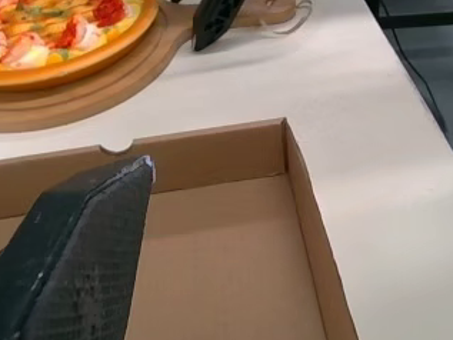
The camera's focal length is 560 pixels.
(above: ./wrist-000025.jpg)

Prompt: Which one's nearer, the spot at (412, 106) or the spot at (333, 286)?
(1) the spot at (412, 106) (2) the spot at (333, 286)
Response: (2)

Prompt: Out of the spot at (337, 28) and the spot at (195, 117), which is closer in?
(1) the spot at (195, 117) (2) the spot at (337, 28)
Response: (1)

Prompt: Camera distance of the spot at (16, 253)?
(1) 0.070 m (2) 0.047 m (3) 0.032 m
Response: (1)

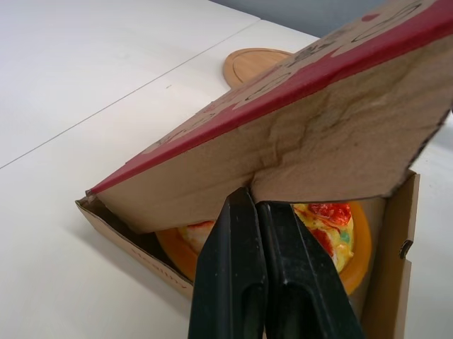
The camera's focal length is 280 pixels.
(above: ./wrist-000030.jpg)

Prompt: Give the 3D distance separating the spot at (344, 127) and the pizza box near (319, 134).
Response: 0.006 m.

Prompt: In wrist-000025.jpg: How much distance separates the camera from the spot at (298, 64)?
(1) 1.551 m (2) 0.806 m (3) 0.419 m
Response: (3)

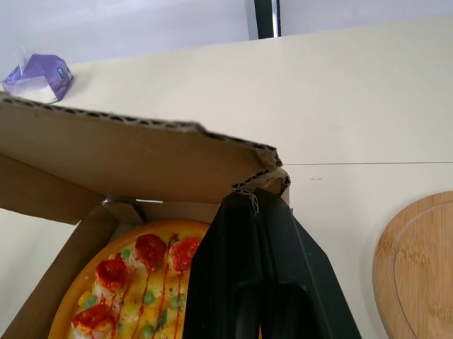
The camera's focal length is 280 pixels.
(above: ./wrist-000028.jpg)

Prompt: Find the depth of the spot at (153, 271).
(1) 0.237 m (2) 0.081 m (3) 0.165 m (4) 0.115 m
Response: (1)

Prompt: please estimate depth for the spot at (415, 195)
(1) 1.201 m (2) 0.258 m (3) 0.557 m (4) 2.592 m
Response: (2)

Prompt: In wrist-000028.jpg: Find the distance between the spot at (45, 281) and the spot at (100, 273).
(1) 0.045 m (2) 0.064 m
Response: (1)

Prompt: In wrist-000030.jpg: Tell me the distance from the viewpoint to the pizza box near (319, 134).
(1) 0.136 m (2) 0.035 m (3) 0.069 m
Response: (3)

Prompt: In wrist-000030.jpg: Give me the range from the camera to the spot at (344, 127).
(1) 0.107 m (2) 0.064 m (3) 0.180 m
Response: (2)

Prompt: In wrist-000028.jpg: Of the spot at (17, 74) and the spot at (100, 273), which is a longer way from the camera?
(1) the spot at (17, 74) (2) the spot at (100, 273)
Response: (1)

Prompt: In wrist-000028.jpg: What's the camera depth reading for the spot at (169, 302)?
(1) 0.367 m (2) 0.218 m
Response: (2)

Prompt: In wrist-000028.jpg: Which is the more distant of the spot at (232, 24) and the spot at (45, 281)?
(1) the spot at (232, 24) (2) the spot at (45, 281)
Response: (1)

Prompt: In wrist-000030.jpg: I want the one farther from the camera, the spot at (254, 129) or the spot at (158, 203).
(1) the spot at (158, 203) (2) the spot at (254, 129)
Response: (1)

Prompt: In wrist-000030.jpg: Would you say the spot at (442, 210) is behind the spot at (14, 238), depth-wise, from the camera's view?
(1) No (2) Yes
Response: (2)

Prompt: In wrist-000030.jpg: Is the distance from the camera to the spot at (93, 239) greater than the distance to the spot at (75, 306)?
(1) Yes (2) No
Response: (1)

